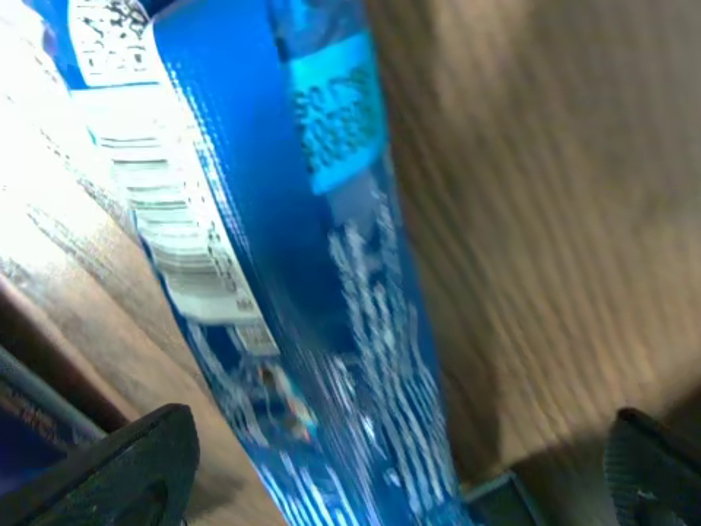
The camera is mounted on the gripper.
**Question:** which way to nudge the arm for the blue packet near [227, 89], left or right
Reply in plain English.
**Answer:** In this image, the blue packet near [227, 89] sits on the gripper's left.

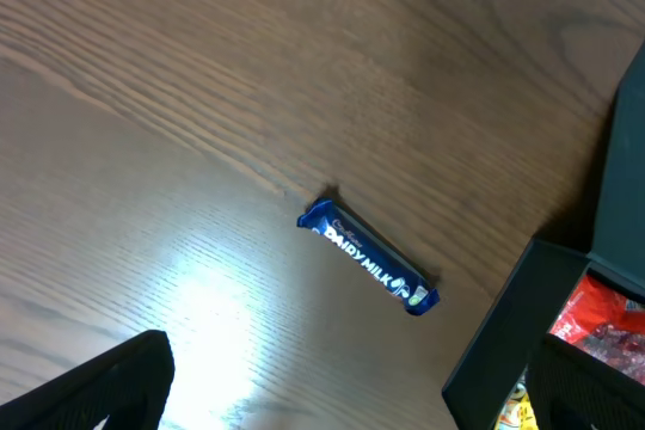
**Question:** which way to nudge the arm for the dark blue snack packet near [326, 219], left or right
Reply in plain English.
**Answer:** In this image, the dark blue snack packet near [326, 219] sits on the gripper's left.

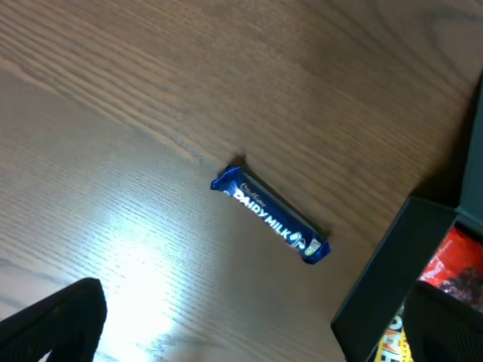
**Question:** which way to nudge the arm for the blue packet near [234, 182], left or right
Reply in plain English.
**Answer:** In this image, the blue packet near [234, 182] sits on the gripper's left.

